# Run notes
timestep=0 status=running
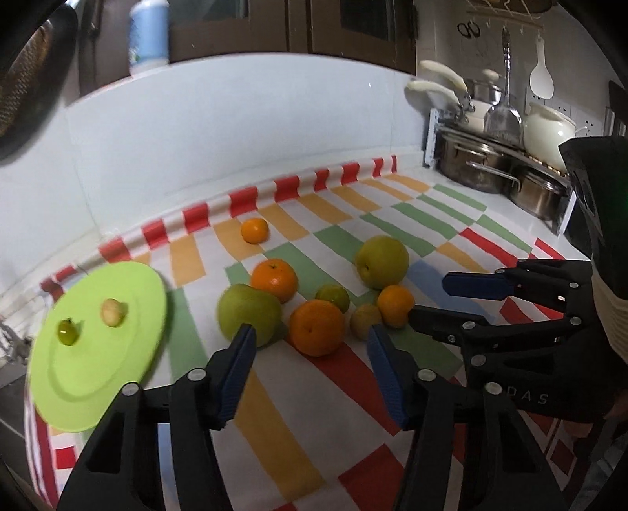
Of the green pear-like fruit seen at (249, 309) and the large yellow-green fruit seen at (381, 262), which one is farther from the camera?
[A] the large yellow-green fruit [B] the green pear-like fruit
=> A
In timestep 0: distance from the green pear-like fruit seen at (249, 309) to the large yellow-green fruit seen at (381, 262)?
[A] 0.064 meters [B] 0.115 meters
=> B
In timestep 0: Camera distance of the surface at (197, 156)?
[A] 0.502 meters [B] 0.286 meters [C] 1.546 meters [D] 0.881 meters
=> B
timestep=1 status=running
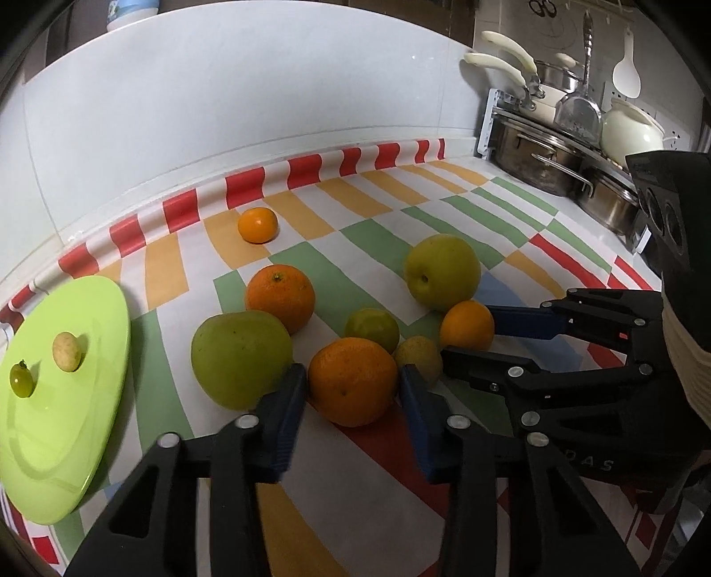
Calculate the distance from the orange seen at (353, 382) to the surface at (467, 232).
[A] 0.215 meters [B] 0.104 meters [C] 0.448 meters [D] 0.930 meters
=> A
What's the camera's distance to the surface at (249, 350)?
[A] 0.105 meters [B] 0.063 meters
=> A
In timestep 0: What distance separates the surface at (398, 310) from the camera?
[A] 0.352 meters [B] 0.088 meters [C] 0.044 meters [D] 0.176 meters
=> D
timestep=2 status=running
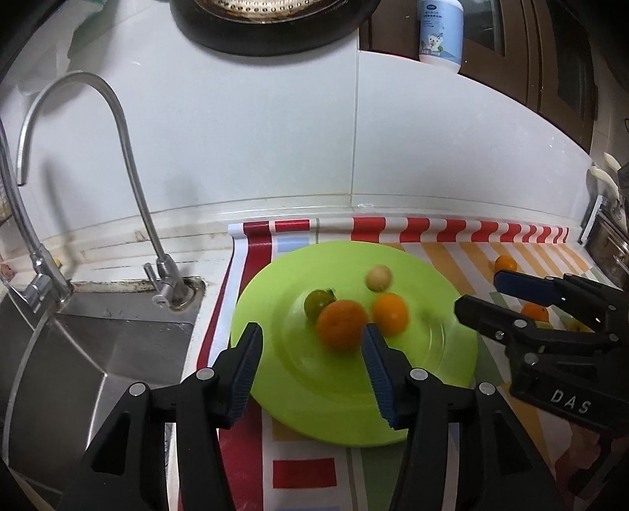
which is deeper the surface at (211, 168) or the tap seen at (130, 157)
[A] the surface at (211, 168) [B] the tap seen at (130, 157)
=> A
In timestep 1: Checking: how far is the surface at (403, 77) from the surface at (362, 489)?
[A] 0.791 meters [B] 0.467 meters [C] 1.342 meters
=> B
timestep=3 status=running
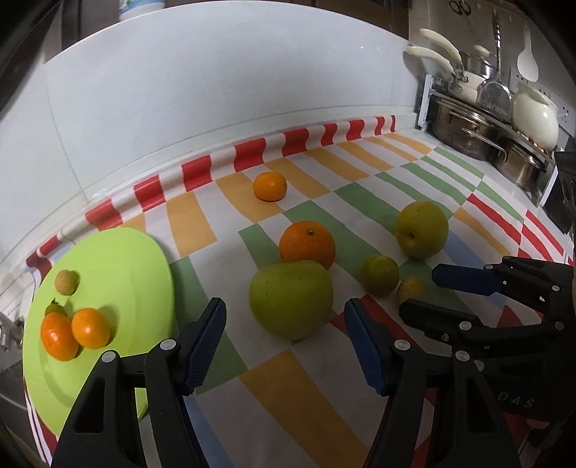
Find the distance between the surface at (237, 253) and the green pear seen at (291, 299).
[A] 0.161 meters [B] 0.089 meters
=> B
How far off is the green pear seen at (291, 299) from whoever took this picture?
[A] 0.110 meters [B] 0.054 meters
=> A
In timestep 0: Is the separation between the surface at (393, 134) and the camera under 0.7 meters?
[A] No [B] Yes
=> B
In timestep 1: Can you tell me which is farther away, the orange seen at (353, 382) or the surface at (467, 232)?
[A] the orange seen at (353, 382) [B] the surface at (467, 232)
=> B
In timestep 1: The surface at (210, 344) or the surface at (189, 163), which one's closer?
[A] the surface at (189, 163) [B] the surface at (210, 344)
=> B
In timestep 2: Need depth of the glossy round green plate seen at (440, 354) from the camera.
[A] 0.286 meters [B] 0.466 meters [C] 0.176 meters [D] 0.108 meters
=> C
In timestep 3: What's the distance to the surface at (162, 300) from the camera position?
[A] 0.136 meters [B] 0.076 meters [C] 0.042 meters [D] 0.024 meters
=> A
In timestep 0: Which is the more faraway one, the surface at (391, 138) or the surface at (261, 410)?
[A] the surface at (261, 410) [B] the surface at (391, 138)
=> B
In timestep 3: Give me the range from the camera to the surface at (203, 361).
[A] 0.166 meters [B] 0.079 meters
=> B
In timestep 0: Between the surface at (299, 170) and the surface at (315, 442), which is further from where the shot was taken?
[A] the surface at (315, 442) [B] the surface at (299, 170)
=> B
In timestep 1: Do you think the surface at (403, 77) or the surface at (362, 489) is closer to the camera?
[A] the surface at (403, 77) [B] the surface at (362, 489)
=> B
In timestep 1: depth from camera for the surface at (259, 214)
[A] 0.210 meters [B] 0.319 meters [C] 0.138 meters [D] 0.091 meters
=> A
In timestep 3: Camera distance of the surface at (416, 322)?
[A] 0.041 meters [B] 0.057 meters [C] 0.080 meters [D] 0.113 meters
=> D
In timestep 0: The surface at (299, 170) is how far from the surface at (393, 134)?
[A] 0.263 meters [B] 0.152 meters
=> A
